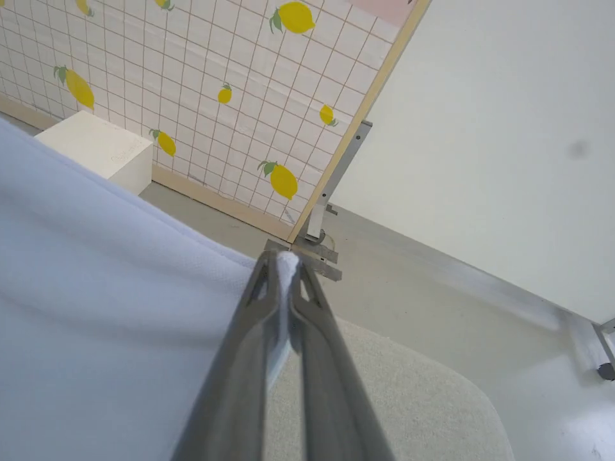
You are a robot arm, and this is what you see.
Q1. How far is the spot at (362, 205) from where the picture was taken, in millimeters?
A1. 1059 mm.

Q2. distance from camera to the spot at (198, 94), in millimeters?
A2. 726 mm.

Q3. Estimate how far from the lens the spot at (416, 46) is. Give it in millimeters.
A3. 743 mm.

Q4. Is the spot at (556, 116) out past 430 mm from the camera?
A4. Yes.

Q5. Measure the spot at (368, 146) to the spot at (416, 46), straight line. Give it in millimeters.
A5. 268 mm.

